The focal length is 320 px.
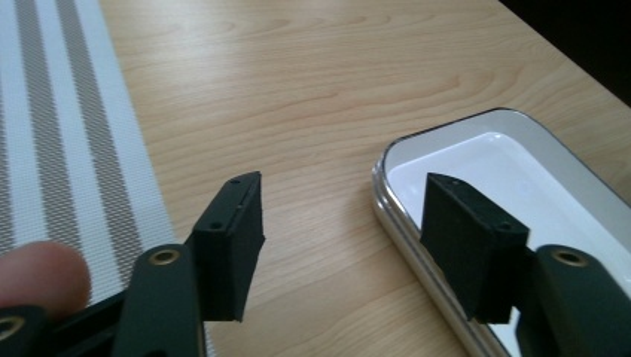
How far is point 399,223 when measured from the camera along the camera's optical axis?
172 mm

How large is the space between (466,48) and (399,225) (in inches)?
10.21

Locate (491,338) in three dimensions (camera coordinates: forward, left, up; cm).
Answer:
(12.2, -6.7, -6.1)

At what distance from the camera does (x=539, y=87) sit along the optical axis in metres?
0.329

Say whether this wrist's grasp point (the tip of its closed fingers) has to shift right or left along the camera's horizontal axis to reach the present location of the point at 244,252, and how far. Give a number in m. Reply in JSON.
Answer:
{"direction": "left", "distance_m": 0.028}

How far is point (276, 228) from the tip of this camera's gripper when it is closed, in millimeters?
68

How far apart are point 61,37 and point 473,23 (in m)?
0.400

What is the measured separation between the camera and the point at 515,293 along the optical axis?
0.235ft

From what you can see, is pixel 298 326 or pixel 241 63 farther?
pixel 241 63

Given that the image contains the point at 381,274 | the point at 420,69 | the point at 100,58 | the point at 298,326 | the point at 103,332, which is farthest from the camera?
the point at 420,69

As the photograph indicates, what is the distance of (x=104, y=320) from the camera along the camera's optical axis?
0.062 m

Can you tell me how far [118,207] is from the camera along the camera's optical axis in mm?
157

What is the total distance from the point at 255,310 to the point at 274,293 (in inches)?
0.45

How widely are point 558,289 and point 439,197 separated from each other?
0.130 feet

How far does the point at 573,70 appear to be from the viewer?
1.218 ft

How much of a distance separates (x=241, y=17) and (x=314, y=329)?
0.810 feet

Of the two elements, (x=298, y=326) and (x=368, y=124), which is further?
(x=368, y=124)

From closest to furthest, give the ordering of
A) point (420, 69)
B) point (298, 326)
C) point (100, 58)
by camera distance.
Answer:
1. point (298, 326)
2. point (100, 58)
3. point (420, 69)

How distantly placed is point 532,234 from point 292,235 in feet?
0.520

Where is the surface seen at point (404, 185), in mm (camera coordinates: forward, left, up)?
(203, -56, -4)

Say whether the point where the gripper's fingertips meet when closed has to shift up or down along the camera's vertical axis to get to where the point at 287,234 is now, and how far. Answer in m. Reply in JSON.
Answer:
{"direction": "down", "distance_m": 0.022}

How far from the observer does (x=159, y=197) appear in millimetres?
165

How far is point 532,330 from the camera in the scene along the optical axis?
6.5 cm

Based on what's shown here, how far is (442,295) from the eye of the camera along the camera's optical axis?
0.513ft

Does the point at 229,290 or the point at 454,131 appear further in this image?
the point at 454,131

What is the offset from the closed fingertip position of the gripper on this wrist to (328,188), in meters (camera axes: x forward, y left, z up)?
(0.080, 0.002, 0.002)

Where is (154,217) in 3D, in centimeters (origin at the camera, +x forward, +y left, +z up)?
(15.8, 7.9, -1.9)
